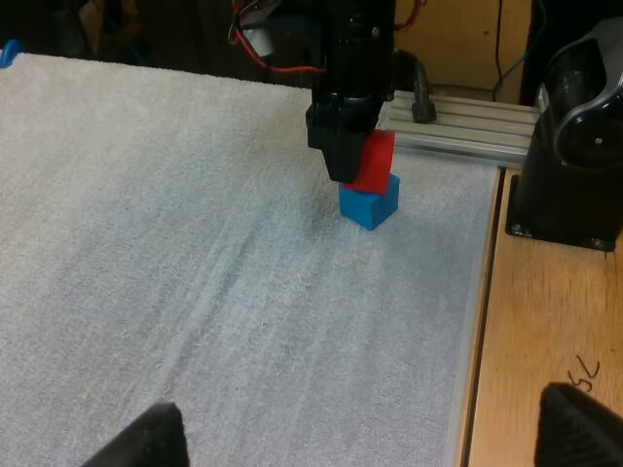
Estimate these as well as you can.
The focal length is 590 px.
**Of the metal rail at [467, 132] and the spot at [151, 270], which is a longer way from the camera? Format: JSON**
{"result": "metal rail at [467, 132]"}

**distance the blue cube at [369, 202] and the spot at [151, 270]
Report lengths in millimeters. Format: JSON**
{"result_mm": 194}

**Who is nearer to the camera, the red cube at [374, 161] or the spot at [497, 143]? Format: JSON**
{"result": "red cube at [374, 161]"}

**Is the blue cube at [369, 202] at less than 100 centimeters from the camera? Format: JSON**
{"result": true}

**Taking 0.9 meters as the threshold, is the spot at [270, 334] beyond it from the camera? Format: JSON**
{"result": false}

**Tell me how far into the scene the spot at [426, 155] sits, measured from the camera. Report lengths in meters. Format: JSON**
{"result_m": 0.592}

